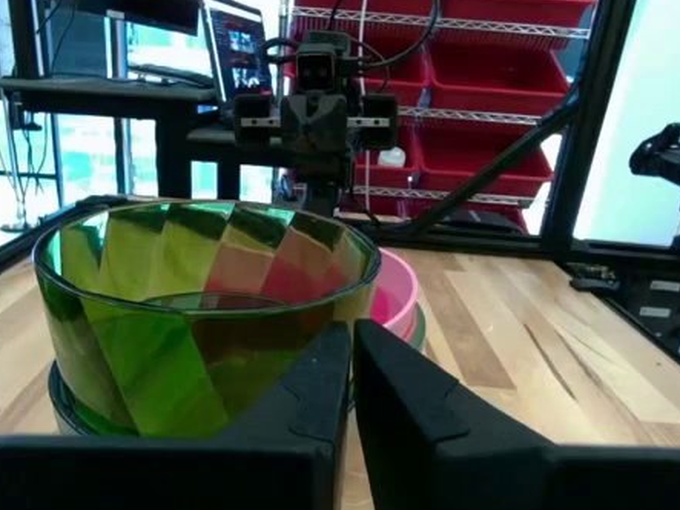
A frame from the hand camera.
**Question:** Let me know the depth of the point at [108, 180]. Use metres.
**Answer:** 2.391 m.

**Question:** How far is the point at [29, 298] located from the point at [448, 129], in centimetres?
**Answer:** Around 130.9 cm, point to point.

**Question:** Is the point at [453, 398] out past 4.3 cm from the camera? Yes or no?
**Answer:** yes

